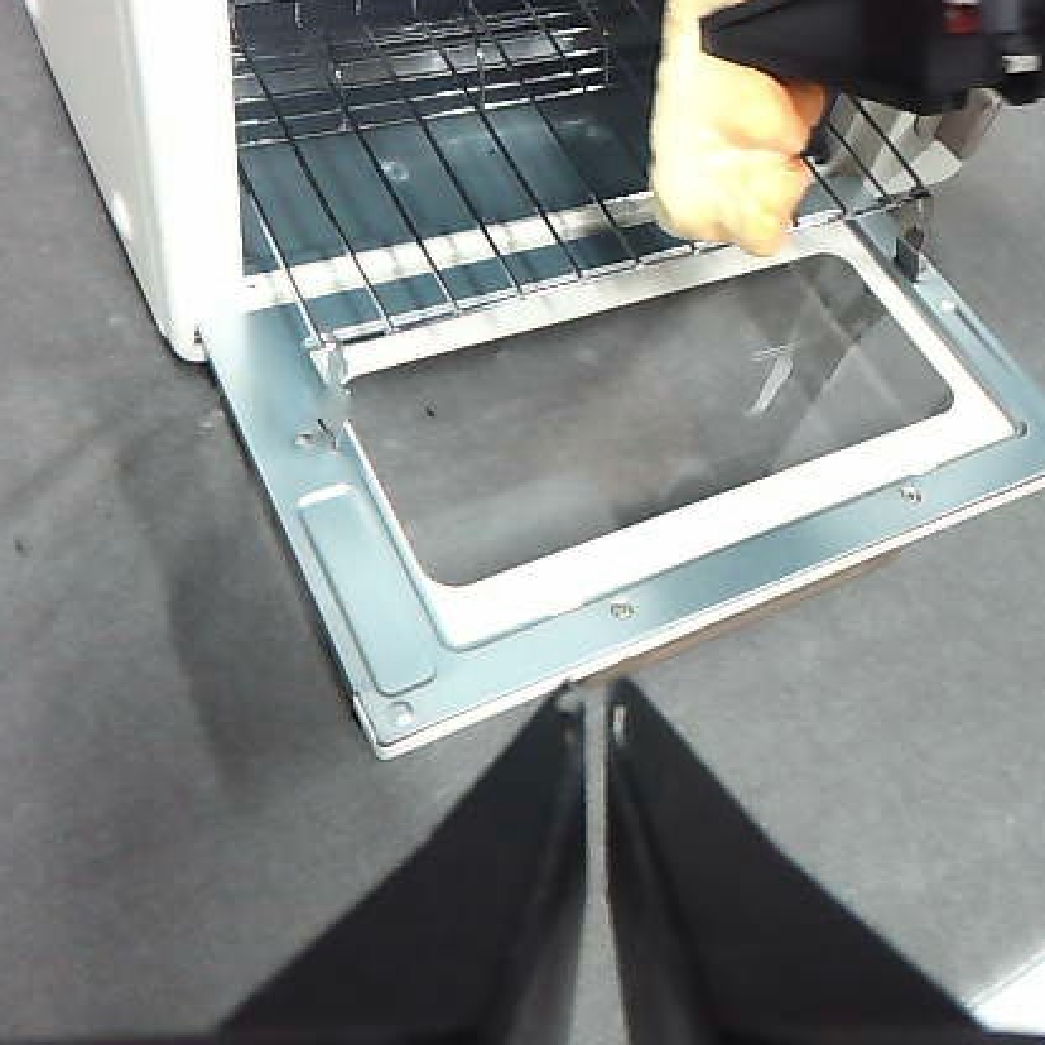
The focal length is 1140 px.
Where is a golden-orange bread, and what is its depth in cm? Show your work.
Position in the image: (733, 124)
Edge pixels: (660, 66), (816, 84)
Apparent size = √((816 − 660)² + (84 − 66)²) = 157 px
Physical size ≈ 5.1 cm
Depth = focal length × physical size / apparent size = 1140 × 5.1 / 157 = 37.0 cm
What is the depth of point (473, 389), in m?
0.438
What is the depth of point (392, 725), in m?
0.321
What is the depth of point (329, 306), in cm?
40.1
